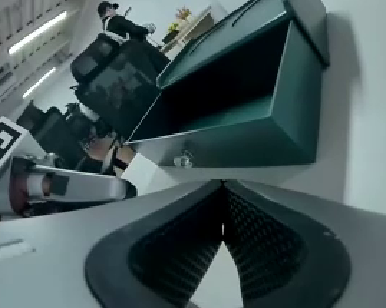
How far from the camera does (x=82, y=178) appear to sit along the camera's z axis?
0.203 m

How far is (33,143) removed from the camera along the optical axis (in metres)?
0.230

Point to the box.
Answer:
(241, 105)

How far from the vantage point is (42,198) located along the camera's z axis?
0.193 metres

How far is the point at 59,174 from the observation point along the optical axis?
19.8 centimetres

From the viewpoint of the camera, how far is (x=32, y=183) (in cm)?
19.4

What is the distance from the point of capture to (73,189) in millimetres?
198
